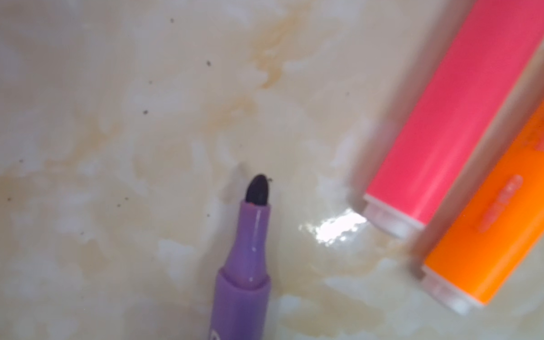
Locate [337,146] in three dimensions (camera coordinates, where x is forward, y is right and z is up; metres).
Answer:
(0.086, 0.016, 0.005)

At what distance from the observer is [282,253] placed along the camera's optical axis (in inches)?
3.44

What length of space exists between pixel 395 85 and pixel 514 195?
0.036 m

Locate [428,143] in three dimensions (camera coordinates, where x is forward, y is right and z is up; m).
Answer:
(0.077, 0.035, 0.005)

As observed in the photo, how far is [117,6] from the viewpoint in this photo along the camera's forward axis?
7.5 cm

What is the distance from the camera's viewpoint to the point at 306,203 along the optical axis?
8.6 cm

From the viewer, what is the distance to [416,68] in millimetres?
86

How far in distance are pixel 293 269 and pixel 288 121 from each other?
39mm

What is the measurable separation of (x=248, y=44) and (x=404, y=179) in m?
0.049

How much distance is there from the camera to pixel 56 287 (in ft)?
0.266

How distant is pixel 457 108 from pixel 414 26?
2.3 cm

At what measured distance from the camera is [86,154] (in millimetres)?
78

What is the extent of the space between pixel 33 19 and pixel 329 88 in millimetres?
78

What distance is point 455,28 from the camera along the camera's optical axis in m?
0.086

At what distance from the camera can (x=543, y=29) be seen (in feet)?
0.248

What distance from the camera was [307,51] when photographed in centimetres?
8.2

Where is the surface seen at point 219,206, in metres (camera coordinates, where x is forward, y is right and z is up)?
(0.084, -0.015, -0.010)
